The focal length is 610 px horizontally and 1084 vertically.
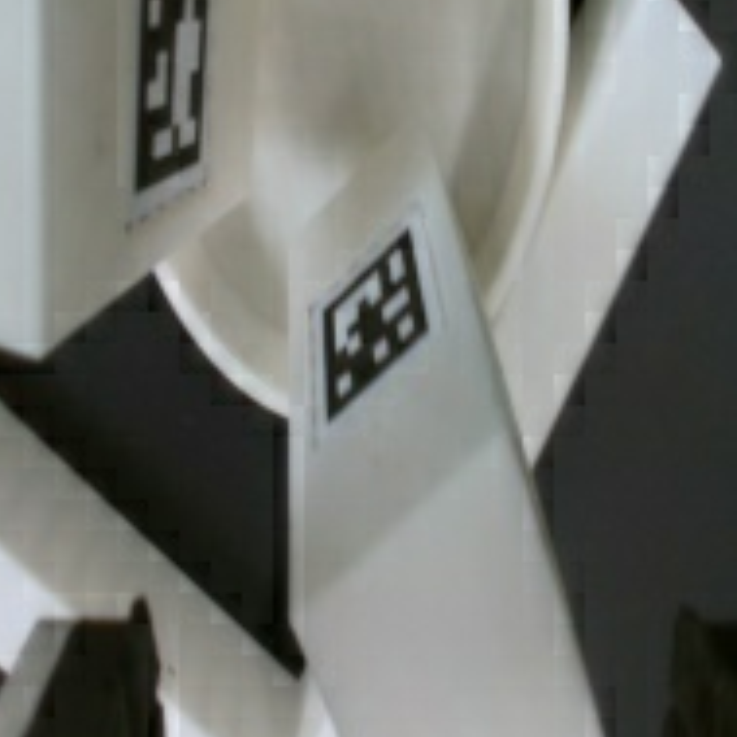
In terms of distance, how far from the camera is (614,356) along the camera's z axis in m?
0.180

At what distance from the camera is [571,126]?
14.0 centimetres

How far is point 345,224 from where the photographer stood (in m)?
0.132

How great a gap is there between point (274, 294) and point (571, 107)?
8.0cm

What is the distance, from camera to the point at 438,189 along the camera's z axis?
118mm

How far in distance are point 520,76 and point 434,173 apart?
41 millimetres

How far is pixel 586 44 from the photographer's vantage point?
14.5 centimetres

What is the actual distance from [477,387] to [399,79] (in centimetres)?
7.9

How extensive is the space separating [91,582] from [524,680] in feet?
0.427

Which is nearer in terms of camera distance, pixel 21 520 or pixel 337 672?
pixel 337 672

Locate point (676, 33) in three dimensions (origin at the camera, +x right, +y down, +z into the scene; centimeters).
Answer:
(6.6, -4.0, 13.1)

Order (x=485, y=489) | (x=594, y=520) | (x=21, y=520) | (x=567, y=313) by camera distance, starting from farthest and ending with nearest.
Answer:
1. (x=594, y=520)
2. (x=21, y=520)
3. (x=567, y=313)
4. (x=485, y=489)

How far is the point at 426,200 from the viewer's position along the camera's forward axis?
0.119m

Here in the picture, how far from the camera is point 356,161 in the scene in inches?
6.29

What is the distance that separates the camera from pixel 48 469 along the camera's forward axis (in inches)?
7.25

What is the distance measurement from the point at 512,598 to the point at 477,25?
0.092 metres

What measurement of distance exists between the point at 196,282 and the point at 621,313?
118 mm

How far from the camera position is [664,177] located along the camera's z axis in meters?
0.138

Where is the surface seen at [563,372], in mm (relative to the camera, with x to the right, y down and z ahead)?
(47, 1, 148)

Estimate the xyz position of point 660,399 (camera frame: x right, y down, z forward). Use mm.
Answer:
(87, 5, 183)

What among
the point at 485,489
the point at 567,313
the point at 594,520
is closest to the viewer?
the point at 485,489

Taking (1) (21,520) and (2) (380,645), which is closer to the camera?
(2) (380,645)
